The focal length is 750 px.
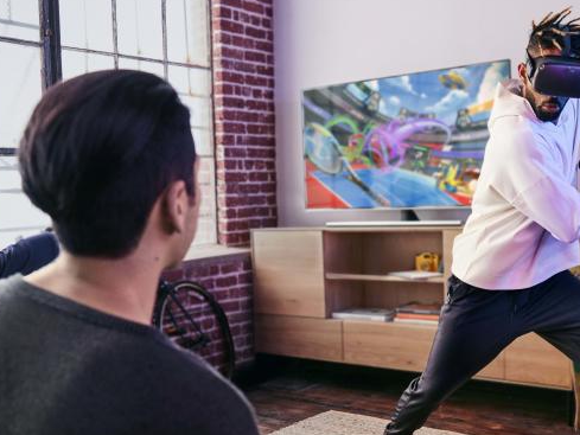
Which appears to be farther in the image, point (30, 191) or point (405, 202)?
point (405, 202)

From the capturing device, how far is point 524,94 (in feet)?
8.22

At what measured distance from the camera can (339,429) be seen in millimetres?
3469

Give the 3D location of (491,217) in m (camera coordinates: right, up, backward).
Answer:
(0.67, 0.00, -2.55)

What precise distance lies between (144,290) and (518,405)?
3.44 meters

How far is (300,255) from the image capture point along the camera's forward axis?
4.33m

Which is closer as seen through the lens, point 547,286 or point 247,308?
point 547,286

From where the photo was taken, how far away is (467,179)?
4026mm

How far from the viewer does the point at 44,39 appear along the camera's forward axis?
379 cm

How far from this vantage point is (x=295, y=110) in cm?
494

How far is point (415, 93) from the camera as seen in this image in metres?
4.18

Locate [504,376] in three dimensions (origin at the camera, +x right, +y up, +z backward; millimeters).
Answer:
(1039, -774, -3683)

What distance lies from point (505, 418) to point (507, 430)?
191 millimetres

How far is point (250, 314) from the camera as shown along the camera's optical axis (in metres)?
4.58

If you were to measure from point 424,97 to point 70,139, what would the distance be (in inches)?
142

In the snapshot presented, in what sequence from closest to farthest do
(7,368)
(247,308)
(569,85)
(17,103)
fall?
(7,368) < (569,85) < (17,103) < (247,308)

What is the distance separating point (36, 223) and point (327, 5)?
2288 mm

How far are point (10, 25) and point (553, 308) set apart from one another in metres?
2.77

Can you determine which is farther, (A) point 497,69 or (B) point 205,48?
(B) point 205,48

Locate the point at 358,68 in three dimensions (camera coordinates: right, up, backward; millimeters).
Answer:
(413, 903, -4660)

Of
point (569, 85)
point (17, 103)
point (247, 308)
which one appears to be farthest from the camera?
point (247, 308)

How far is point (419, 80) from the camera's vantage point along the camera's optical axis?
4.17m

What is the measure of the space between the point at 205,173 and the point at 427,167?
1398mm
